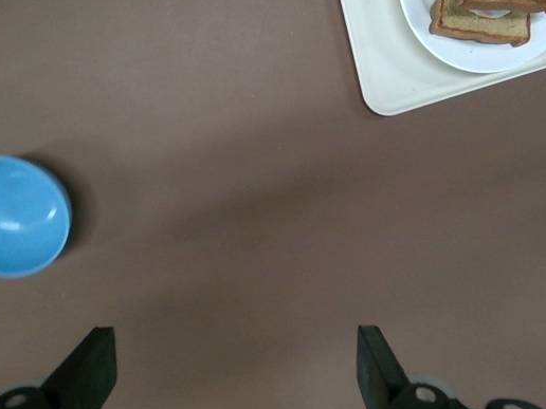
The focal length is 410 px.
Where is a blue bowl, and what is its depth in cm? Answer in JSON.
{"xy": [2, 212], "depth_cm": 46.9}
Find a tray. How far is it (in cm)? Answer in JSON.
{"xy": [402, 79], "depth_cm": 49.1}
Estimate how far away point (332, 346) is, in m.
0.56
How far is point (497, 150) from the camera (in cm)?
52.1
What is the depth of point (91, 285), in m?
0.51
